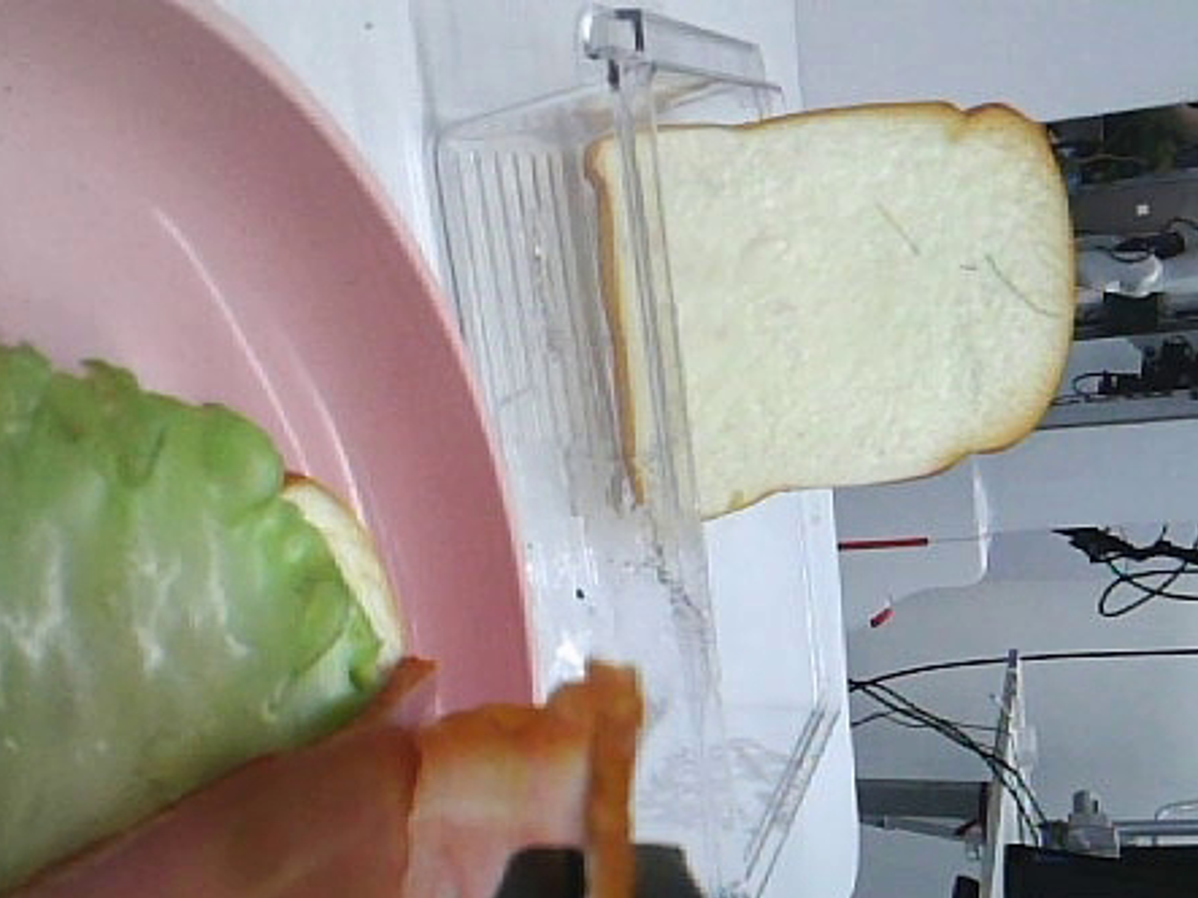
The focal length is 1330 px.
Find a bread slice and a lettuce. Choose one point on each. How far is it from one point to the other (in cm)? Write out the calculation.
Bread slice: pixel (872, 258), depth ≈ 37.1 cm
Lettuce: pixel (31, 593), depth ≈ 13.4 cm
Offset across the image ≈ 16.3 cm
Depth offset = 37.1 − 13.4 = 23.7 cm
Total distance = √(offset across the image² + depth offset²) = √(16.3² + 23.7²) = 28.8 cm
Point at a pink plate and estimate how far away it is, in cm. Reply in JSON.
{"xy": [85, 177], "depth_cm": 16.8}
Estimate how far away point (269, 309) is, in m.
0.198
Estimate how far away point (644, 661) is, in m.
0.303
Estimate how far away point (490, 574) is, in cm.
23.3
